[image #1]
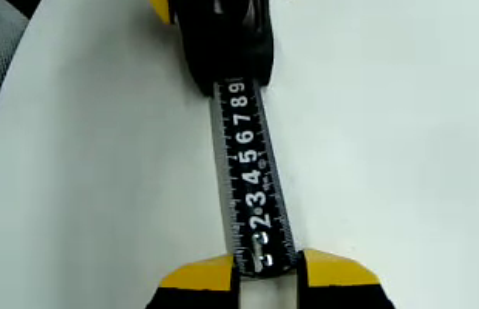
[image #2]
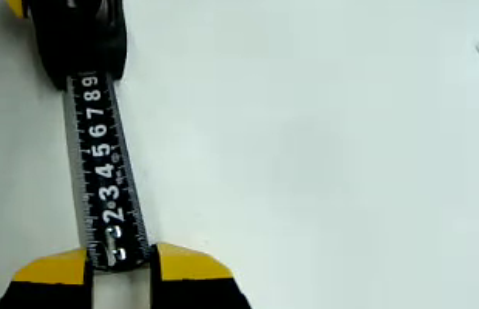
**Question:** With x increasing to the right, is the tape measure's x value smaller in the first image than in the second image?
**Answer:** no

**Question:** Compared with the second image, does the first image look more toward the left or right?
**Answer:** left

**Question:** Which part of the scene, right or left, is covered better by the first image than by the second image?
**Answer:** left

